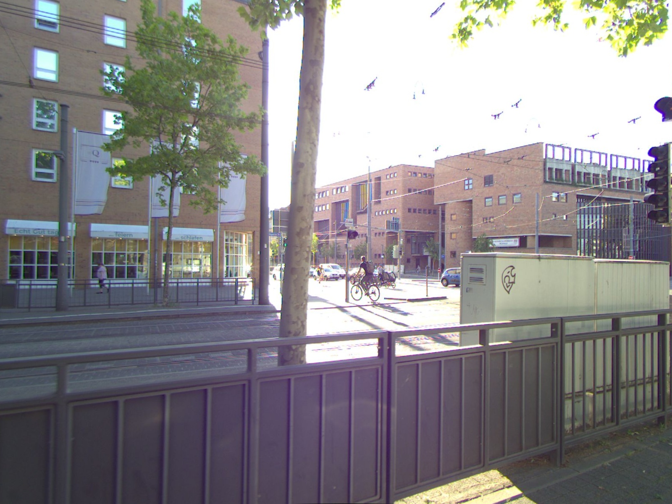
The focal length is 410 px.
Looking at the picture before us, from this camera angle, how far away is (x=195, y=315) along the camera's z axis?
1181 cm

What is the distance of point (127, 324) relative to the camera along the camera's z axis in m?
10.2

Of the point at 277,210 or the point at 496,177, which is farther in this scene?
the point at 496,177

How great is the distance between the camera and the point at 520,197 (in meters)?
65.3

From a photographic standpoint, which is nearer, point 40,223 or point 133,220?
point 40,223

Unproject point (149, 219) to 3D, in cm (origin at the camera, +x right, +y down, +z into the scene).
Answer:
(-1167, -194, 2633)

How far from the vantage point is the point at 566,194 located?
65.2 meters

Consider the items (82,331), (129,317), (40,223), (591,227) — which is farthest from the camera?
(591,227)

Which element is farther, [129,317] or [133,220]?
[133,220]

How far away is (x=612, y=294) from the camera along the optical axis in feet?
11.7

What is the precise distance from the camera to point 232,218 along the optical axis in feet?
77.6

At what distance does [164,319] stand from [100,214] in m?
17.5

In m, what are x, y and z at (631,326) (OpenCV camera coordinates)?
(2.38, 0.58, 3.26)

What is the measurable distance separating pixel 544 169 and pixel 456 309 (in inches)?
2731

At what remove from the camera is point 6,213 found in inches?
910

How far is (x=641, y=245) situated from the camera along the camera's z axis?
2644 inches

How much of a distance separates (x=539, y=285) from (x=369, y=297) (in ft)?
47.0

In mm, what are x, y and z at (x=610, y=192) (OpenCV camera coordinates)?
(46612, -9806, 69032)

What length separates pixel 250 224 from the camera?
96.1 ft

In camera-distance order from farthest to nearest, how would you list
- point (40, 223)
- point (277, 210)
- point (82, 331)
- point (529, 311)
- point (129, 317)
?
point (40, 223) → point (129, 317) → point (82, 331) → point (529, 311) → point (277, 210)

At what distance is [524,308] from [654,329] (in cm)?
142

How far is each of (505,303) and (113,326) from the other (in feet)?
31.0

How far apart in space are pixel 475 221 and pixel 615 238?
22.0m
